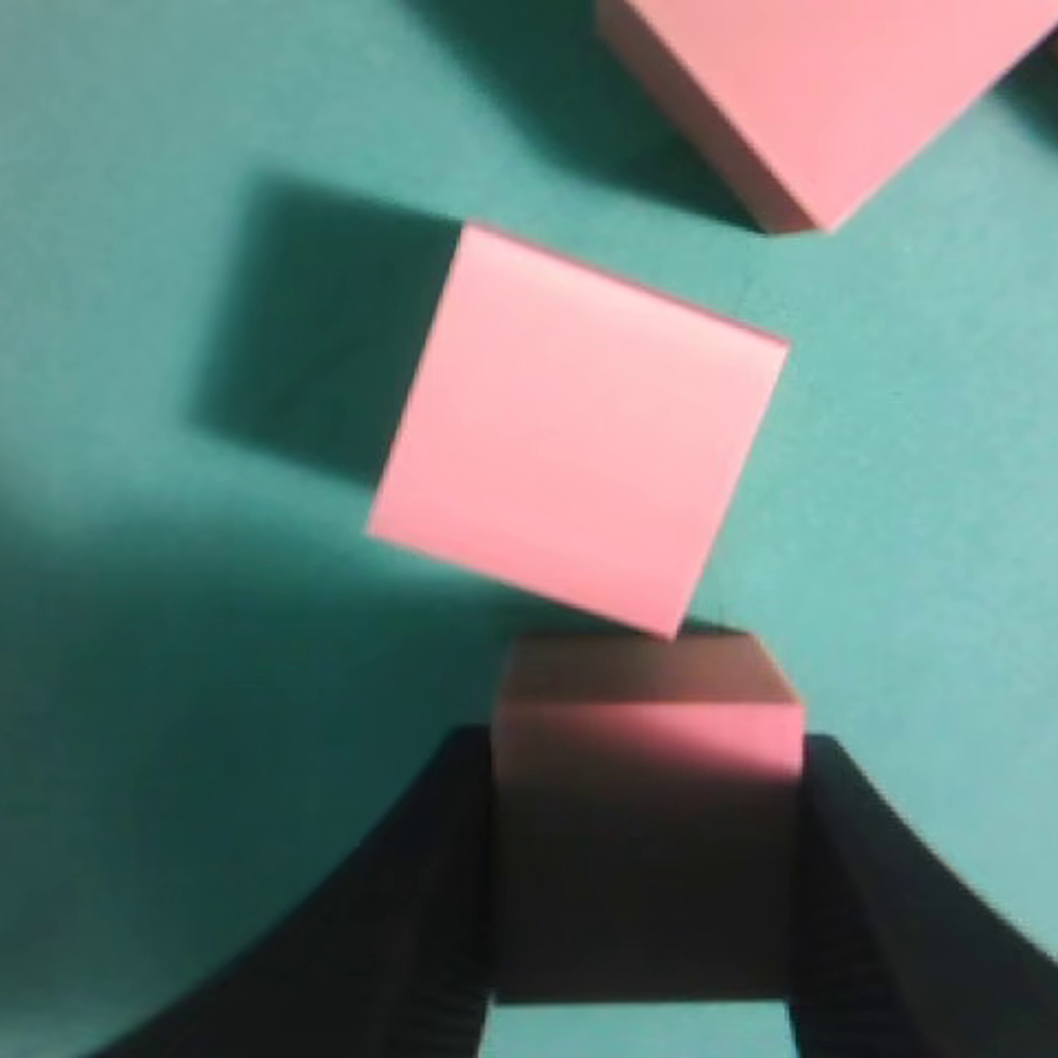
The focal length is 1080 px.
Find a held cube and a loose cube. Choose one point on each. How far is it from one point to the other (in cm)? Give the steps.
Held cube: at (642, 816), depth ≈ 10.3 cm
Loose cube: at (578, 426), depth ≈ 9.7 cm
Offset in the image plane ≈ 3.7 cm
Depth offset = 10.3 - 9.7 = 0.6 cm
Straight-line distance = √(offset in the image plane² + depth offset²) = √(3.7² + 0.6²) = 3.7 cm
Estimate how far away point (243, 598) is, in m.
0.13
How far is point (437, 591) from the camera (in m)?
0.13
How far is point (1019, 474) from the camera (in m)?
0.13
